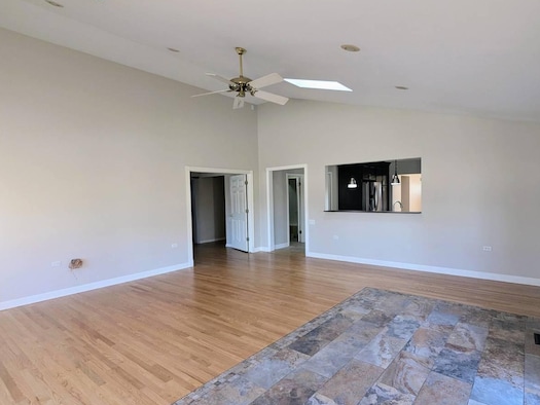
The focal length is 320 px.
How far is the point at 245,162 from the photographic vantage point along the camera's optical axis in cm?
794

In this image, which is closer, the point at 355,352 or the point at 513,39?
the point at 513,39

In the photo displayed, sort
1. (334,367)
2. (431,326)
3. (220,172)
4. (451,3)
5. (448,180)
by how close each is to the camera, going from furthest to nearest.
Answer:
(220,172), (448,180), (431,326), (334,367), (451,3)

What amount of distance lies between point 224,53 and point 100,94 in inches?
106

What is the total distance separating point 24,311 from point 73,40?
12.4 feet

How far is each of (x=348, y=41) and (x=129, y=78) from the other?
14.5ft

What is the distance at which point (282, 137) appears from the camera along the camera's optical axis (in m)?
7.80

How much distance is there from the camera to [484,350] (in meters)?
2.85

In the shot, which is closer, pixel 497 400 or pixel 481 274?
pixel 497 400

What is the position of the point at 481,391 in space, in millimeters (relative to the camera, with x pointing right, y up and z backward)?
(1559, -1390, -2264)

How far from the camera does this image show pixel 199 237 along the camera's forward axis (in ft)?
32.8

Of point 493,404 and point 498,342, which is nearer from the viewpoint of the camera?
point 493,404

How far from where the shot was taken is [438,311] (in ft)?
12.5

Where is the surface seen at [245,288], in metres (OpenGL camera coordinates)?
(-0.39, -1.39, -5.12)

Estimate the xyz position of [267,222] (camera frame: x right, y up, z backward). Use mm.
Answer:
(-44, -534, -8345)

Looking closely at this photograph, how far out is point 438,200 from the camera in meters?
5.58

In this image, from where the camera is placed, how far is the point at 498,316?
360 cm

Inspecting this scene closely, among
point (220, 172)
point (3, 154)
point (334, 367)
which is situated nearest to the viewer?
point (334, 367)

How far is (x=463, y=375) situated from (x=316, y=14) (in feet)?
9.71

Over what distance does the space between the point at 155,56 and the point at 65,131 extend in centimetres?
178

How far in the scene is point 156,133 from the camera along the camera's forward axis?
610cm

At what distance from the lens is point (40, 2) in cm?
336

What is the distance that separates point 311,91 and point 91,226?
13.7ft
